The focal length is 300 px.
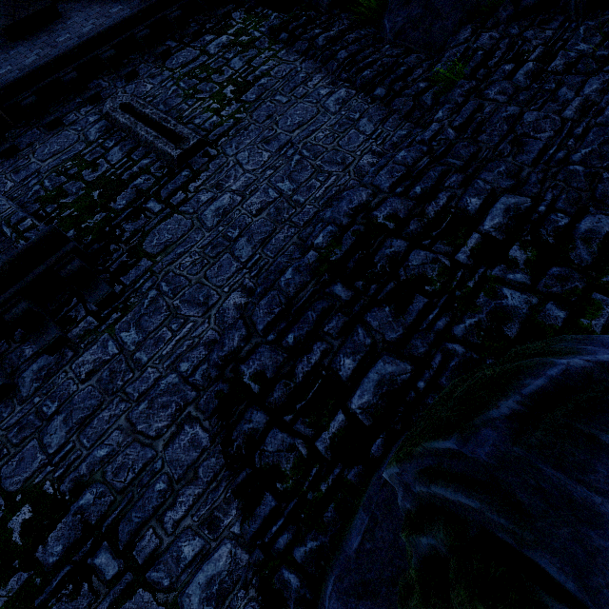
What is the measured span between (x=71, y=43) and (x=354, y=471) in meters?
10.4

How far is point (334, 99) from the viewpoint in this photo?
247 inches

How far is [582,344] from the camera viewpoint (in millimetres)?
2107

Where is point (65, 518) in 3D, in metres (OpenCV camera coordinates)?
(-2.76, 2.47, 3.52)

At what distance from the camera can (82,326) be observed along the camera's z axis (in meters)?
4.49

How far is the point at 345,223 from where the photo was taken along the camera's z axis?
457 cm

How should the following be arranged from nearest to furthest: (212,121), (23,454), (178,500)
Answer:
(178,500), (23,454), (212,121)

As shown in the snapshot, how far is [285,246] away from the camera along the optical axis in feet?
16.0

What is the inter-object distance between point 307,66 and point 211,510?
27.6 feet

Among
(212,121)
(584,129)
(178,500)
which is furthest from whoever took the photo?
(212,121)

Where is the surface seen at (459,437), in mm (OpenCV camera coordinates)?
(887, 762, 1747)

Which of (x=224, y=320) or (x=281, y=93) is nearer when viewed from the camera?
(x=224, y=320)

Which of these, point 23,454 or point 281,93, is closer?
point 23,454

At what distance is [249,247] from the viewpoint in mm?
4898

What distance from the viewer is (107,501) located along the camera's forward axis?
3.56 meters

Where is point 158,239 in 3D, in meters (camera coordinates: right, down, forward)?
(-2.43, -1.08, 5.07)

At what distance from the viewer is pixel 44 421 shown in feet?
13.0

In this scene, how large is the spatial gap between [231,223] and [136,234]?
63.7 inches

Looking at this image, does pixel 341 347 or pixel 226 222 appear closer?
pixel 341 347

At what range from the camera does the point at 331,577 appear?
2.73 metres

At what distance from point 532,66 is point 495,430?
6.95 metres

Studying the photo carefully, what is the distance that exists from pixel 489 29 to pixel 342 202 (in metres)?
5.06

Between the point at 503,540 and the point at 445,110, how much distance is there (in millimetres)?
6387
